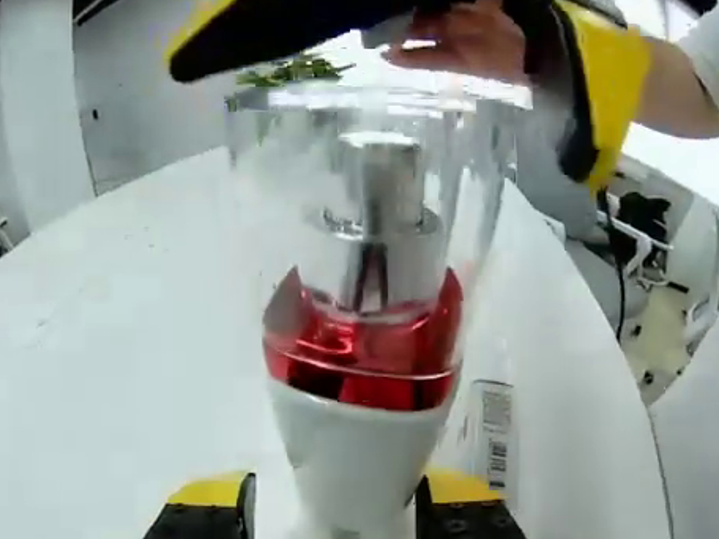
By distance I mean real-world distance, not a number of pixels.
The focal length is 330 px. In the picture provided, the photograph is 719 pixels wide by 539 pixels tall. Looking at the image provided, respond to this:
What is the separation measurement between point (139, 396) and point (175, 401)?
3.1cm

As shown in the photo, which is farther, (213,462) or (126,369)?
(126,369)

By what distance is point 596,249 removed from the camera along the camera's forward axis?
3.829 feet

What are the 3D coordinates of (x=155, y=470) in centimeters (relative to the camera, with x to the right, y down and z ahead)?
(-11.4, 11.0, 13.6)

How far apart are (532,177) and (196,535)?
4.388 ft

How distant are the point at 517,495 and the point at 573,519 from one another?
0.132 ft

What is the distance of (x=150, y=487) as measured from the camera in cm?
12.5

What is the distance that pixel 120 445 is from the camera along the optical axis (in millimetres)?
145

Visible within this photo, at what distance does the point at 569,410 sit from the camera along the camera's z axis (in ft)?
0.600

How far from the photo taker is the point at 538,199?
115.4 centimetres

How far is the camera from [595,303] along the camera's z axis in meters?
0.301

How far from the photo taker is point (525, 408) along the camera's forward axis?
7.33 inches

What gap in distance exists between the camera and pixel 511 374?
0.702ft

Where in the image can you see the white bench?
(44, 396)

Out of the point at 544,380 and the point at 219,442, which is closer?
the point at 219,442

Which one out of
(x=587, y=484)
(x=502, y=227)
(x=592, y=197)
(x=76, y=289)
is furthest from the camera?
(x=592, y=197)

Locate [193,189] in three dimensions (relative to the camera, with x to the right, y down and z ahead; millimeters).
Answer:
(-367, -192, 672)

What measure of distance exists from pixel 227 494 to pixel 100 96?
12.096 ft
